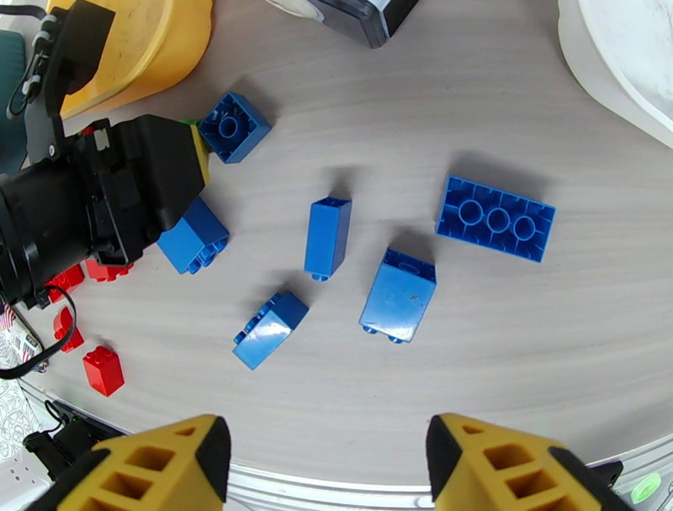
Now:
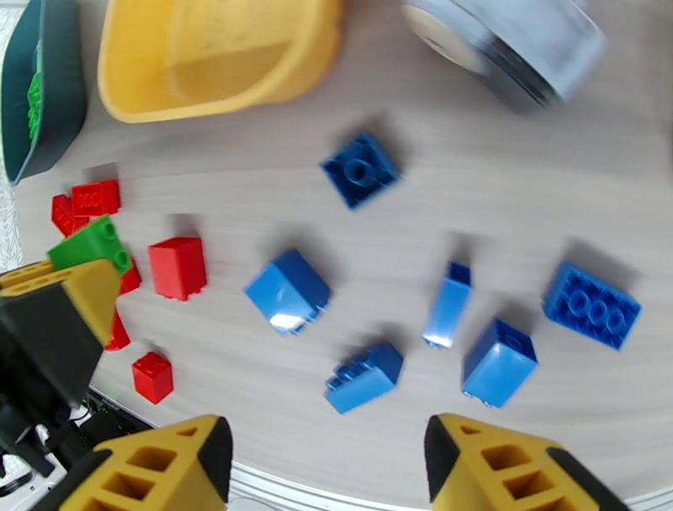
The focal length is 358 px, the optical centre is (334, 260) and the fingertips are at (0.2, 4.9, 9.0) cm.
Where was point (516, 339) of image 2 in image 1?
[413, 266]
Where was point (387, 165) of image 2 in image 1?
[249, 114]
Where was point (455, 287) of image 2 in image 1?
[322, 211]
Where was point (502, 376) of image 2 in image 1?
[399, 303]
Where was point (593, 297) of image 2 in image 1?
[489, 206]
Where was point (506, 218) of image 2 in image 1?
[377, 145]
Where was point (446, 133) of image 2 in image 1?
[309, 81]
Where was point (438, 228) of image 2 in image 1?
[313, 166]
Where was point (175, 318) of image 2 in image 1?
[116, 307]
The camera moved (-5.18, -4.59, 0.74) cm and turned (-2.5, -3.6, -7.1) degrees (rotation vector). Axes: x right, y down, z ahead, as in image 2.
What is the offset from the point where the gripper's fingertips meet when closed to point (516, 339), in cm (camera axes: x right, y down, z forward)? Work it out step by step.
In image 1: (413, 266)
Lens distortion: too large to triangulate
Estimated depth ≈ 18.5 cm
Right of the camera ≈ 10.8 cm
Down from the camera ≈ 4.7 cm
Offset = (right, down, depth) - fingertips = (10.8, 4.7, 18.5) - (0.2, 4.9, 9.0) = (10.6, -0.2, 9.5) cm
Between the fingers? no
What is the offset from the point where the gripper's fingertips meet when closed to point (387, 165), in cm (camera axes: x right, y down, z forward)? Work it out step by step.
In image 1: (249, 114)
Lens distortion: too large to triangulate
Estimated depth ≈ 17.4 cm
Right of the camera ≈ 2.7 cm
Down from the camera ≈ -4.8 cm
Offset = (right, down, depth) - fingertips = (2.7, -4.8, 17.4) - (0.2, 4.9, 9.0) = (2.5, -9.7, 8.4) cm
Between the fingers? no
